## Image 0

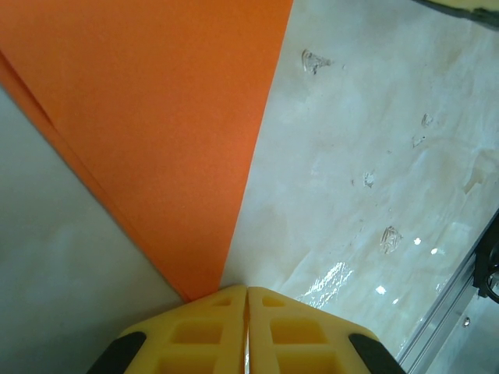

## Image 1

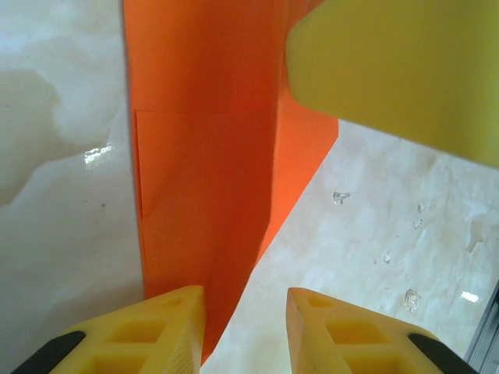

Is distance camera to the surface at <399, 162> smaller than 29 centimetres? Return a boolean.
true
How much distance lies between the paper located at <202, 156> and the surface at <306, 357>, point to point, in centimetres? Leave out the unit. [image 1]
6.1
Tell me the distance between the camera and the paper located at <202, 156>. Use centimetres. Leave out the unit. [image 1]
9.4
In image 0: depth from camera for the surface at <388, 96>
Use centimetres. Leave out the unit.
11.5
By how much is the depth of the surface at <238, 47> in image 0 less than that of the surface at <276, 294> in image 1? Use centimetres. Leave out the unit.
5.4
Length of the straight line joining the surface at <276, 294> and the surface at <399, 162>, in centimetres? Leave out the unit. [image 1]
10.9
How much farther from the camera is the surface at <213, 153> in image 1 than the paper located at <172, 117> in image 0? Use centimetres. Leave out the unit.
2.8
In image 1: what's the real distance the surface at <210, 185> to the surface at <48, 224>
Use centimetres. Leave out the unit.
4.5
